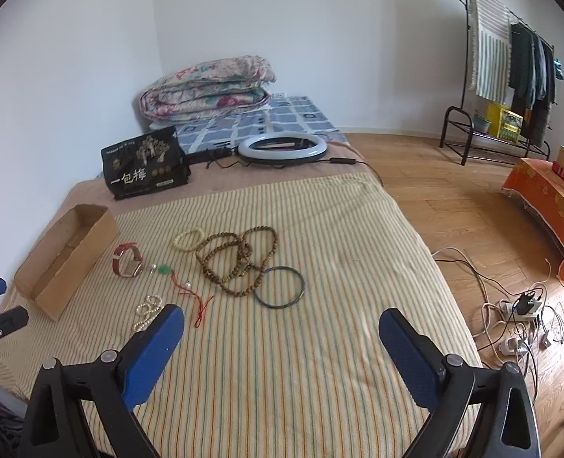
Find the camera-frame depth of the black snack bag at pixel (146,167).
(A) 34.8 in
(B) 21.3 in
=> B
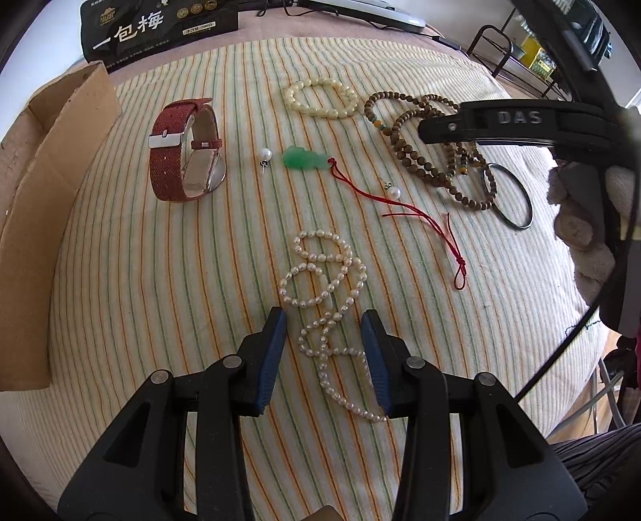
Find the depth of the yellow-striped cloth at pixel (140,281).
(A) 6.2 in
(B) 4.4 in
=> B
